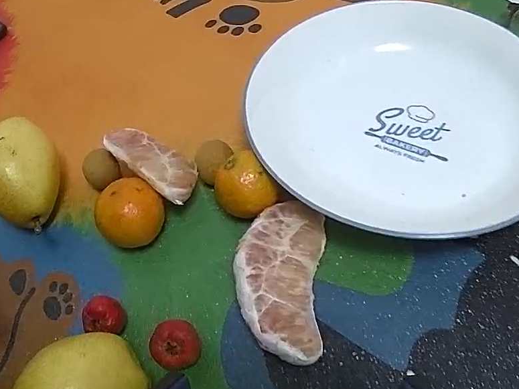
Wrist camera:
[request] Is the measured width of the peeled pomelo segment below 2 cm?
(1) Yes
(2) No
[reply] (2)
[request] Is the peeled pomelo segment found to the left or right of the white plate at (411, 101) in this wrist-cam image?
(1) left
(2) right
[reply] (1)
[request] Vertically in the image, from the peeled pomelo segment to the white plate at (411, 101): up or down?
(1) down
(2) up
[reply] (2)
